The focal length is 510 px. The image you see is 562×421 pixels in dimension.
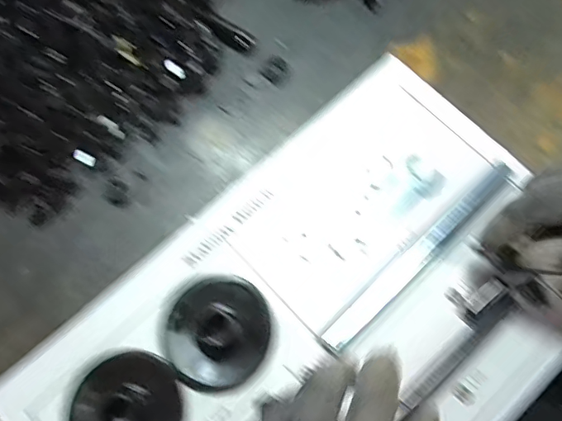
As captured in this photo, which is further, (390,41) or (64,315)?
(390,41)

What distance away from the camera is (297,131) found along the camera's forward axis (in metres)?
0.383

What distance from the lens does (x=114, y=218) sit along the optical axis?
35.6 cm

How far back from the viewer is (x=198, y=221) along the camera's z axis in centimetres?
35.5

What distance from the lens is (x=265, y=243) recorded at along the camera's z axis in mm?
353

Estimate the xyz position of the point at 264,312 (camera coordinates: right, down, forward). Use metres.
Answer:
(-0.011, 0.067, 0.335)

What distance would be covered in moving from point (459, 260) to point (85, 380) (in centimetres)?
25.6

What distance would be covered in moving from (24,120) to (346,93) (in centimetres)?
23.2

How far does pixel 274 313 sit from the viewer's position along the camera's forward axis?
1.101ft

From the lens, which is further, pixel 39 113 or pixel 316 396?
pixel 39 113

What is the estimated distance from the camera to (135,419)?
1.014 feet

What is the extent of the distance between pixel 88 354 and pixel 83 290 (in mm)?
43

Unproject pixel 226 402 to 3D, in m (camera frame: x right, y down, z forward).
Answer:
(-0.034, 0.120, 0.317)

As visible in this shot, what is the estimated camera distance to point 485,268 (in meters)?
0.346

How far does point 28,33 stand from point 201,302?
208mm

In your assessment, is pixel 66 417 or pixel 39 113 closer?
pixel 66 417

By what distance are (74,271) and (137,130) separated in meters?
0.109

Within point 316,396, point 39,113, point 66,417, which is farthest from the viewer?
point 39,113

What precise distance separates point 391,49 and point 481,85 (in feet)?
0.242

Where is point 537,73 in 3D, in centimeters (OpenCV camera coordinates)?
(19.9, -10.7, 40.3)

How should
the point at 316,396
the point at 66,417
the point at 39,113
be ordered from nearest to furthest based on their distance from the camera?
1. the point at 316,396
2. the point at 66,417
3. the point at 39,113

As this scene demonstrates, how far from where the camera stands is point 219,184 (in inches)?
14.42

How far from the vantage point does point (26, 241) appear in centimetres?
34.7
